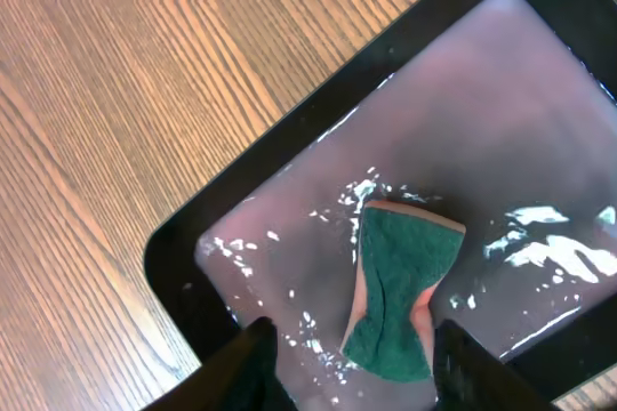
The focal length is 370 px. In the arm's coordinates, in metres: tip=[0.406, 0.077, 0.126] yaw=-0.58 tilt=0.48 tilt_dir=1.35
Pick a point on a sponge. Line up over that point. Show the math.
Sponge: at (411, 240)
Going straight down, the gripper lands at: (388, 269)
Error right in the image ≈ 0.012 m
Error up in the image ≈ 0.016 m
Image right, in the arm's axes = (cos(yaw), sin(yaw)) = (cos(-0.58), sin(-0.58)) = (0.836, -0.548)
Image up, in the arm's axes = (-sin(yaw), cos(yaw)) = (0.548, 0.836)
Move = error right × image right + error up × image up = 0.012 × (0.836, -0.548) + 0.016 × (0.548, 0.836) = (0.019, 0.007) m
Goal = tip + move = (0.406, 0.077) + (0.019, 0.007) = (0.425, 0.084) m
Length of the move = √(0.019² + 0.007²) = 0.02025 m
Lined up already (within 0.02 m)? 0.02025 ≥ 0.02, so no
